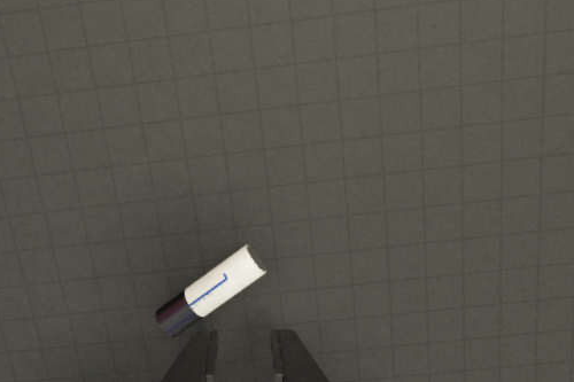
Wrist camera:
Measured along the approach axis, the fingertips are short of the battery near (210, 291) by 3.1 centimetres.
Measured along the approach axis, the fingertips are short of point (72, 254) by 4.7 centimetres.
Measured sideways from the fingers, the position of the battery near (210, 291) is 1.4 centimetres left.
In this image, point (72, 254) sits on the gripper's left.
